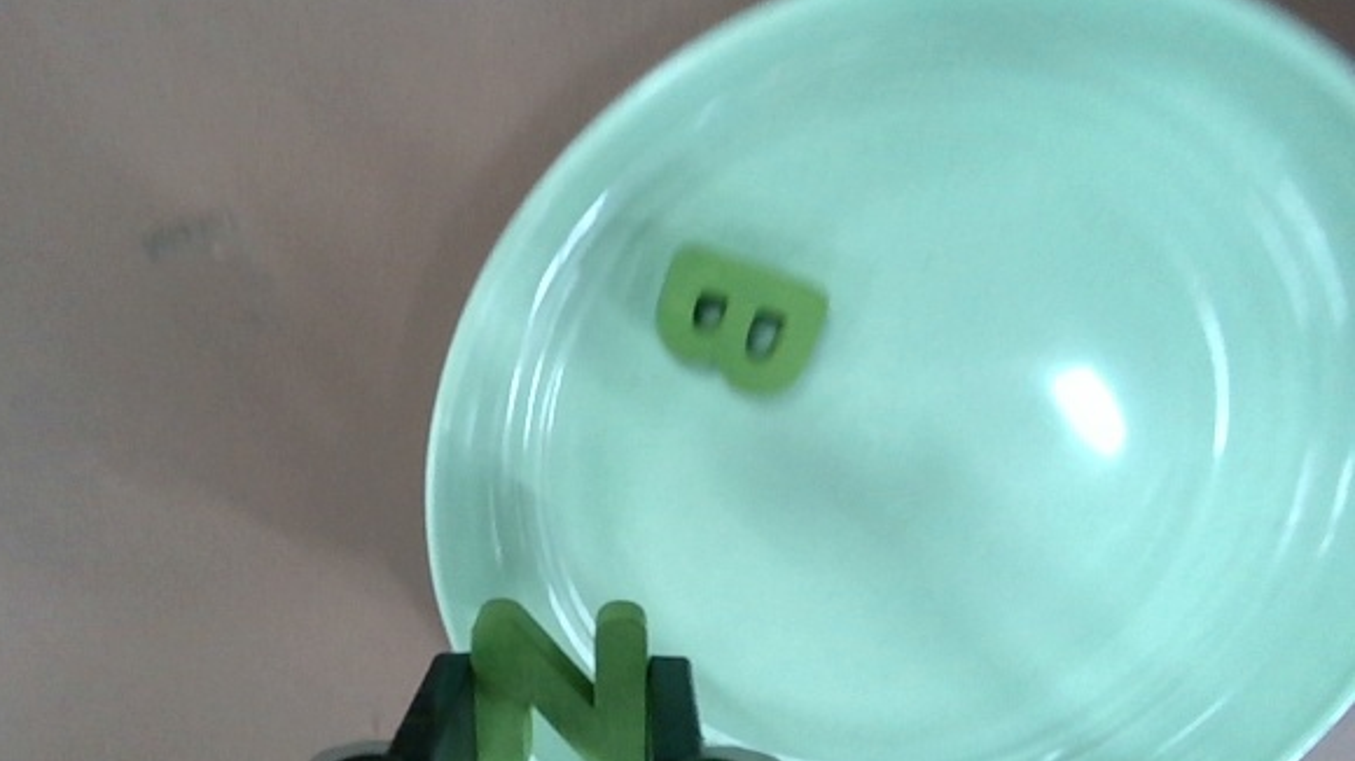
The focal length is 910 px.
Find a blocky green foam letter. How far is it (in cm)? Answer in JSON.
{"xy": [522, 673], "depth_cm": 14.8}
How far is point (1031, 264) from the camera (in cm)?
17.8
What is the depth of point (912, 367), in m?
0.18
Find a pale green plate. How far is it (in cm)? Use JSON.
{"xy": [1019, 568], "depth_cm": 19.8}
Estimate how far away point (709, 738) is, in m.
0.21
